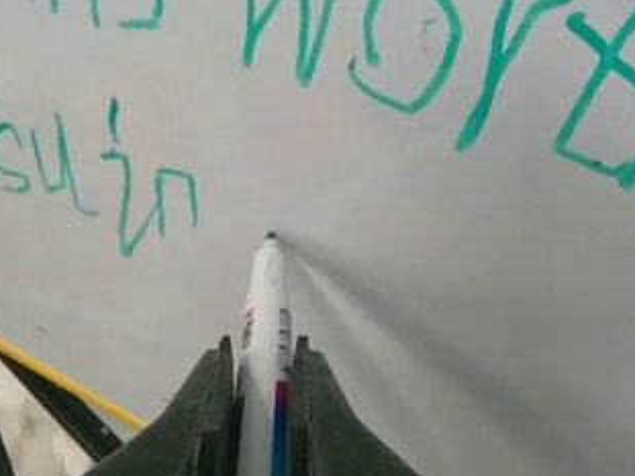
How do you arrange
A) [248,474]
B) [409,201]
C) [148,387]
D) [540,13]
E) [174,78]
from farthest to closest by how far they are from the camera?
[148,387], [174,78], [409,201], [540,13], [248,474]

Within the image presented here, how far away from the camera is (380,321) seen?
203mm

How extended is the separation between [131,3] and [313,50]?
0.168 ft

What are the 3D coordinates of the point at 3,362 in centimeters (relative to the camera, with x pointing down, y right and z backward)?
(6.1, -15.5, -38.9)

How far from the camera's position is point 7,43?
22.8cm

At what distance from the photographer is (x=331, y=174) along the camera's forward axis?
186 mm

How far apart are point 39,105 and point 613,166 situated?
0.163 meters

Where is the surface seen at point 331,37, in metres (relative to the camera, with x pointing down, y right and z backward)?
(-0.041, 0.003, -0.167)

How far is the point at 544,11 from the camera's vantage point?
0.140m

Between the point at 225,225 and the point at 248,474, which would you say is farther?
the point at 225,225

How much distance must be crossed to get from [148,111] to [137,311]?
0.081m

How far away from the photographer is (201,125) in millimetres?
201

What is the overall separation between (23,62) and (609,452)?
0.610 feet

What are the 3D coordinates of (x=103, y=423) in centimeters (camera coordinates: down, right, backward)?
(8.1, -9.4, -34.6)

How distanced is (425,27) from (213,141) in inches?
2.72

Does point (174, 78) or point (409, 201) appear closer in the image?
point (409, 201)

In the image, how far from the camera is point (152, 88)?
0.670 feet

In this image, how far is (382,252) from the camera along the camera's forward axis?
190mm

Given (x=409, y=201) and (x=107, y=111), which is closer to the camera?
(x=409, y=201)

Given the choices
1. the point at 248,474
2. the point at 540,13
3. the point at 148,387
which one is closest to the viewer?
the point at 248,474

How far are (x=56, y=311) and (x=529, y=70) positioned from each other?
0.212m

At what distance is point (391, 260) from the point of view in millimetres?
190

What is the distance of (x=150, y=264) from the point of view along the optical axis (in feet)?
0.811
